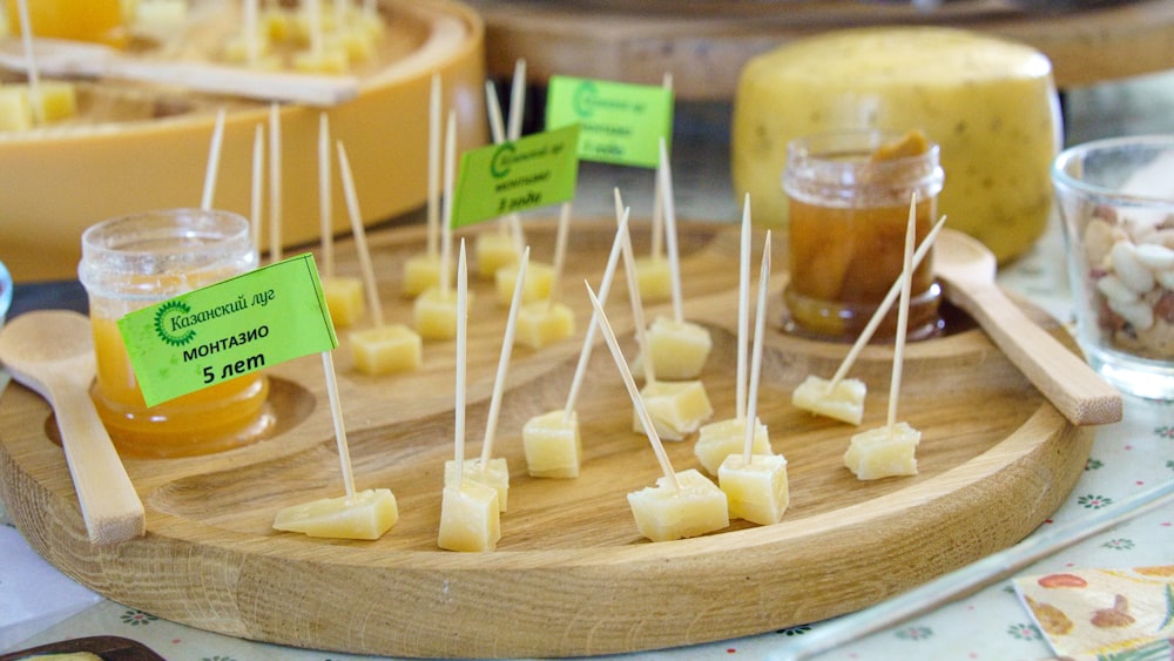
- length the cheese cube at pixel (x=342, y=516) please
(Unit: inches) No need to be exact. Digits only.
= 1
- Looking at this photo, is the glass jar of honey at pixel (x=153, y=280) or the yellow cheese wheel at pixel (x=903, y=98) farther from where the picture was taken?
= yellow cheese wheel
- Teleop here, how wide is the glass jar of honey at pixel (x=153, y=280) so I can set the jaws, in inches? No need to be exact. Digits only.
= 2
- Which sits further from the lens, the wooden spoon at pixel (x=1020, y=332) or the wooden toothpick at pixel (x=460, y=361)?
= wooden spoon
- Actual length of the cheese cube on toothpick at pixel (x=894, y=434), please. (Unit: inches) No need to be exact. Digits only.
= 3
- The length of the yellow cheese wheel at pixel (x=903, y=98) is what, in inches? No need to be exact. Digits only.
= 4
